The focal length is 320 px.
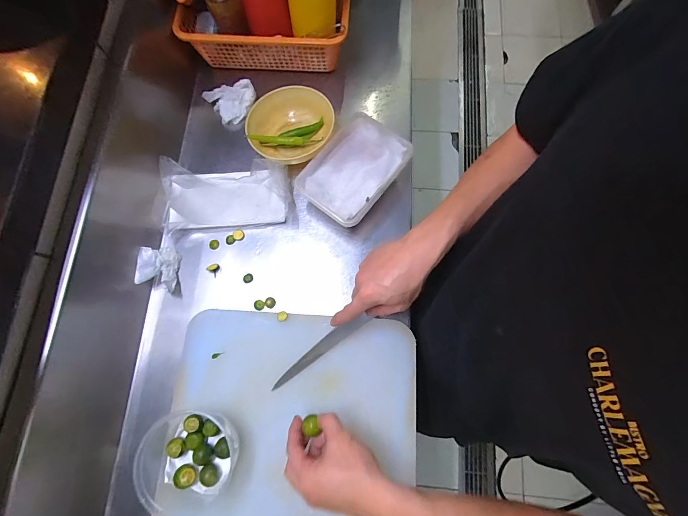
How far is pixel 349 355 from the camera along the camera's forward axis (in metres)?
0.477

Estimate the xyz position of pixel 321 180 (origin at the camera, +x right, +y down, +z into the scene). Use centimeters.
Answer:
(-3.5, -12.4, 51.9)

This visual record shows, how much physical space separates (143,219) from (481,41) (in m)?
1.699

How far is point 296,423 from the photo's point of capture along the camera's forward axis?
1.342 feet

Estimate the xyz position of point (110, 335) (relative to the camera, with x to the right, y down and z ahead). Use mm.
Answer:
(-375, 124, 520)

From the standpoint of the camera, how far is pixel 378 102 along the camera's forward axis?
618 mm

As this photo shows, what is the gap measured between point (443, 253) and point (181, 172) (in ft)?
1.467

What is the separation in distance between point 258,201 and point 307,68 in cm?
30.1

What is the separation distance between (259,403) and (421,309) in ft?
0.859

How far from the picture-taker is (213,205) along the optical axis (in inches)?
19.98

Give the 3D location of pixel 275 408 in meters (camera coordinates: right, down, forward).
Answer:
(-0.094, 0.209, 0.450)

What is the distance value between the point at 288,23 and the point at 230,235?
1.522ft

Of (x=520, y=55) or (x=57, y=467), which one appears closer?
(x=57, y=467)

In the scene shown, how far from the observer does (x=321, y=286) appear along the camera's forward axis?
1.760 ft

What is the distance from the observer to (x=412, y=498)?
1.025 ft

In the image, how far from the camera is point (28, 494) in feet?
1.413

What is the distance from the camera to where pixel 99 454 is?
479mm

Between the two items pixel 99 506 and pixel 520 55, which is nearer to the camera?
pixel 99 506

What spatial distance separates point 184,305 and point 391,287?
35.2 centimetres

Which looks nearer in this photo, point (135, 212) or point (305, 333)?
point (305, 333)

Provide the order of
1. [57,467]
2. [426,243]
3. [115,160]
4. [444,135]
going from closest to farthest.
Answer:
[426,243] < [57,467] < [115,160] < [444,135]

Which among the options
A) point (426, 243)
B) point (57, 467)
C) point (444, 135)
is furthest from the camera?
point (444, 135)

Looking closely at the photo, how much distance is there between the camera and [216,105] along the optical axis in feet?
1.957
